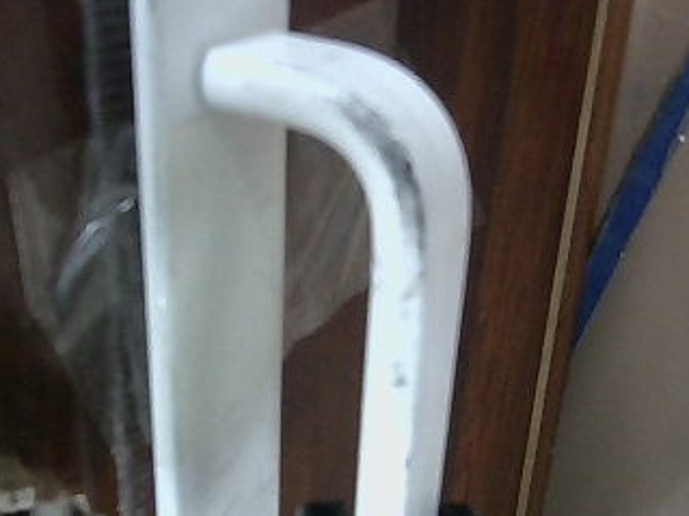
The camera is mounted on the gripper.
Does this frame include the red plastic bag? no
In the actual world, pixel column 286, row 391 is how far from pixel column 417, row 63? approx. 7.0 cm
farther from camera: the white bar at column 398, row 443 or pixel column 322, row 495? pixel column 322, row 495
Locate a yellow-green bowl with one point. yellow-green bowl not found
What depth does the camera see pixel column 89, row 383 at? approx. 13.2 cm
